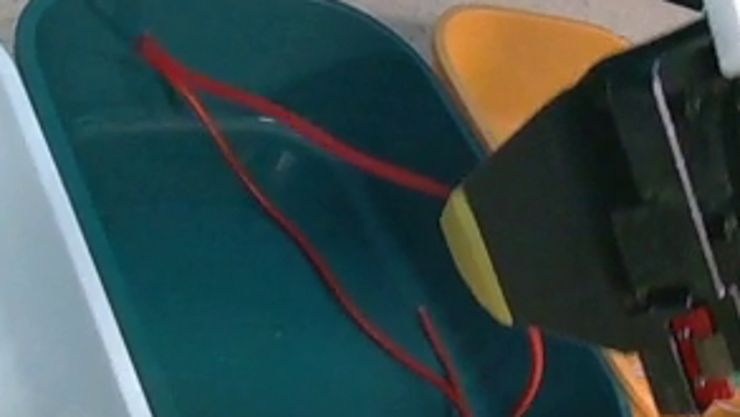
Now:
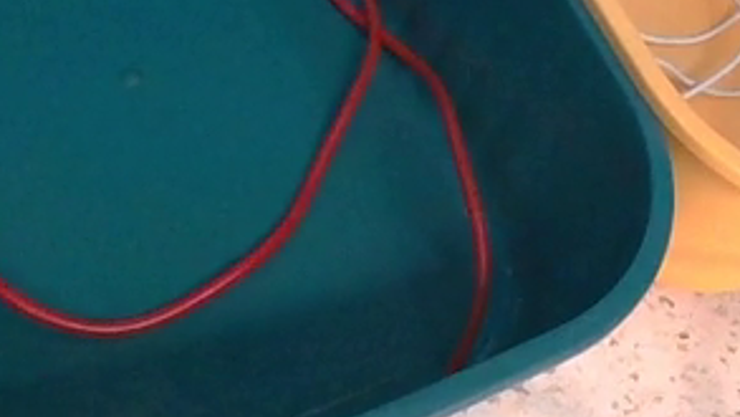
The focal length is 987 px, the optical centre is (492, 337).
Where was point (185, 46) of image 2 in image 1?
[309, 316]
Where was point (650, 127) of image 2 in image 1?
[620, 392]
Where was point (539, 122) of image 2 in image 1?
[544, 385]
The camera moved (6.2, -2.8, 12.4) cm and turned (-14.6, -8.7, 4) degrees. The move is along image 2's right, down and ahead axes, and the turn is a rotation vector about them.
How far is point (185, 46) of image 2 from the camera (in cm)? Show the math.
Match in image 1: (309, 316)
Lens distortion: small
Corrected for the turn = (309, 316) rotated by (14.6, 8.7, -4) degrees = (448, 68)
Parallax in x = 448 - 185 = 263 px
Pixels from centre = 448 - 492 = -44 px
Depth = (focal length * move right - pixels from centre * move ahead) / parallax = (987 * 6.2 - (-44) * 12.4) / 263 = (6119.4 - (-545.6)) / 263 = 6665 / 263 = 25.3 cm
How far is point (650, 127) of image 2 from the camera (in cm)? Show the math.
Match in image 1: (620, 392)
Lens distortion: small
Corrected for the turn = (620, 392) rotated by (14.6, 8.7, -4) degrees = (776, 120)
Parallax in x = 776 - 650 = 126 px
Pixels from centre = 776 - 492 = 284 px
Depth = (focal length * move right - pixels from centre * move ahead) / parallax = (987 * 6.2 - 284 * 12.4) / 126 = (6119.4 - 3521.6) / 126 = 2597.8 / 126 = 20.6 cm
